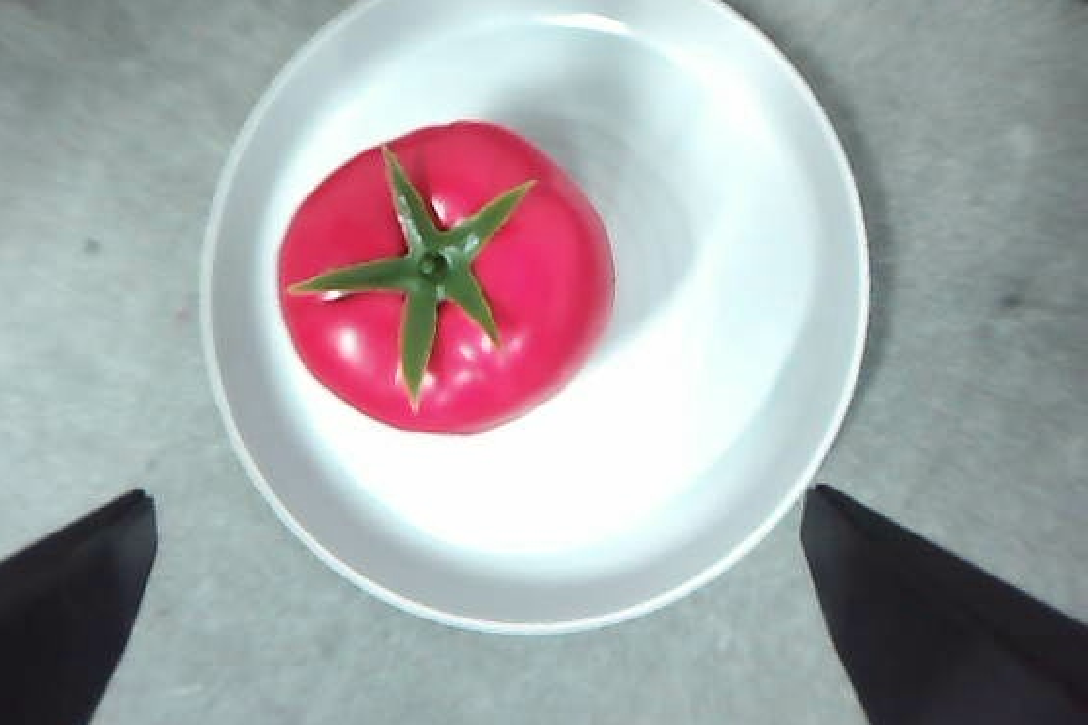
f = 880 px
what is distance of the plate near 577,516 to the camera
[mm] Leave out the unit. 245
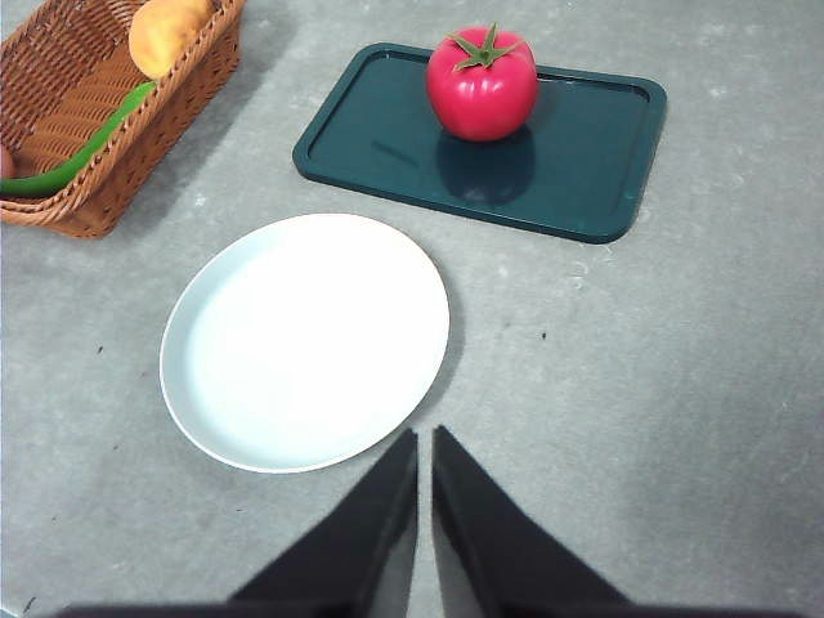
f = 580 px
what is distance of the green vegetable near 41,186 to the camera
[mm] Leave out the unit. 435
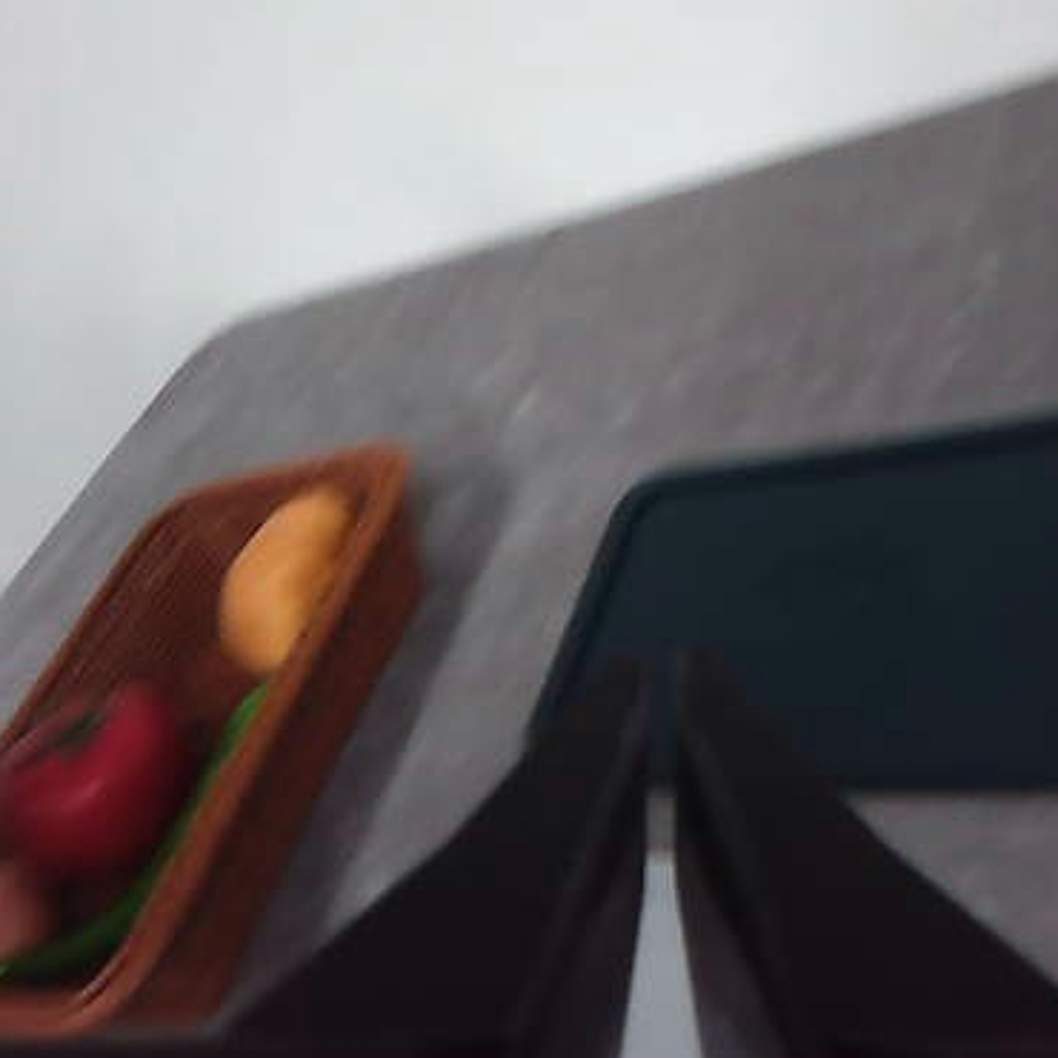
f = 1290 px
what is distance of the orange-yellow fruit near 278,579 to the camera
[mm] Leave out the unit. 588
